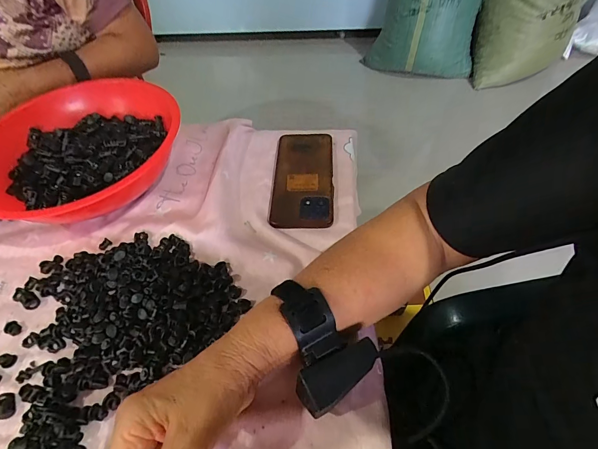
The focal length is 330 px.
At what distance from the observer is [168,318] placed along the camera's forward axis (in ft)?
1.055

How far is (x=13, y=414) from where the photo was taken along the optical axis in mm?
292

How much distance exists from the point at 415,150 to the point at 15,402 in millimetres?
1637

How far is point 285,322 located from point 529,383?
8.49 inches

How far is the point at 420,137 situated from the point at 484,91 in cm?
30.9

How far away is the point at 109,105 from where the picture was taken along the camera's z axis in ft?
1.552

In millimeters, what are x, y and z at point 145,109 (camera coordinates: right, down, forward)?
(-215, -161, 469)

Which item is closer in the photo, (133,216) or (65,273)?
(65,273)

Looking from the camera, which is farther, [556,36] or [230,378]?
[556,36]

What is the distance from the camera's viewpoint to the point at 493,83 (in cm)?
139.7

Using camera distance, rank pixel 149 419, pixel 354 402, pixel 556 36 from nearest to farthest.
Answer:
pixel 149 419 < pixel 354 402 < pixel 556 36

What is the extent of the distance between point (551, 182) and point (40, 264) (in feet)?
1.679

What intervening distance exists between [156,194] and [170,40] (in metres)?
1.827

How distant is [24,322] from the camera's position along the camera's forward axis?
1.128ft

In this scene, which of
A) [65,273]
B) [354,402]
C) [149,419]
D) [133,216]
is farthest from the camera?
[133,216]

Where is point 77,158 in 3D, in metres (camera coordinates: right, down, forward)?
(-0.278, -0.083, 0.418)

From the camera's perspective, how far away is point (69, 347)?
0.325m

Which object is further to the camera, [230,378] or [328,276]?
[328,276]

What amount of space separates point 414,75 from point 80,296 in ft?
5.010

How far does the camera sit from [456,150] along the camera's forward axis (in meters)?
1.607

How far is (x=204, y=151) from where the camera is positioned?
0.486m

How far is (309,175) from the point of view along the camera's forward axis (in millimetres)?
431

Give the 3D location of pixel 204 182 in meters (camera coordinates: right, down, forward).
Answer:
(-0.127, -0.057, 0.447)
